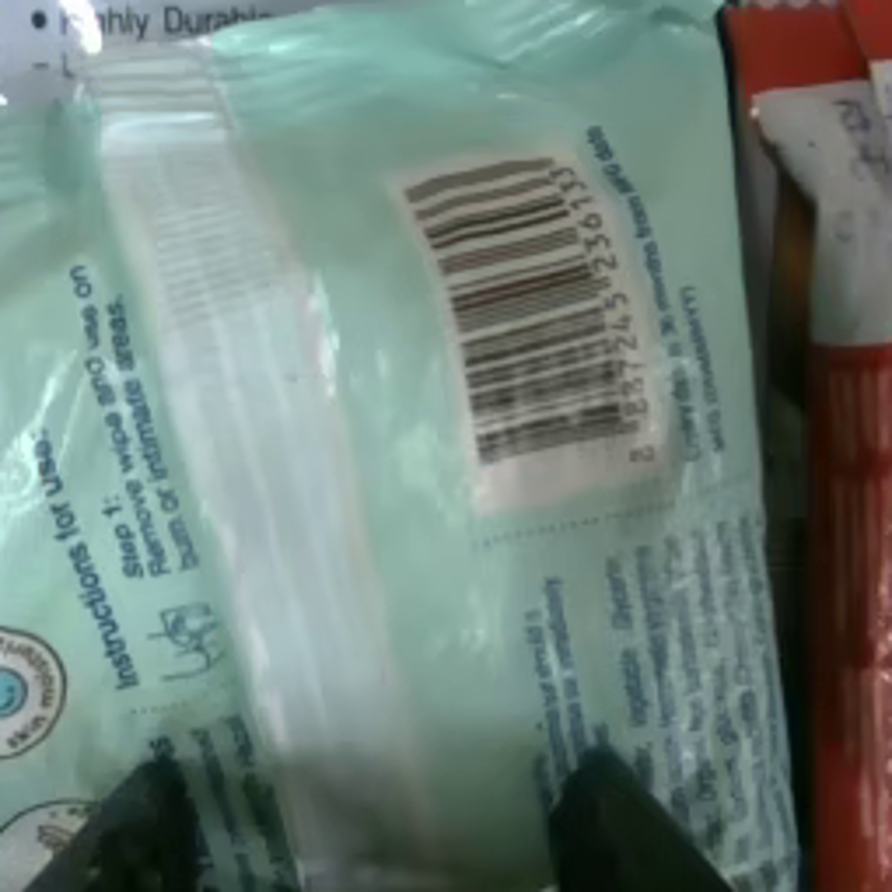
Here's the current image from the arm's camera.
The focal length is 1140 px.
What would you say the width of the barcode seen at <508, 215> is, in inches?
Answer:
0.6 inches
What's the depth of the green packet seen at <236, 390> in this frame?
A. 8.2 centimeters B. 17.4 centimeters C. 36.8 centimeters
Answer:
A.
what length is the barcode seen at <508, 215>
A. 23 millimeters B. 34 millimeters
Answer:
A.
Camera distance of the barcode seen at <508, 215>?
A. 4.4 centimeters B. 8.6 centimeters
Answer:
B.
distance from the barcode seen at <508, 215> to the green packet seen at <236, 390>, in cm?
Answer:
2.5 centimeters
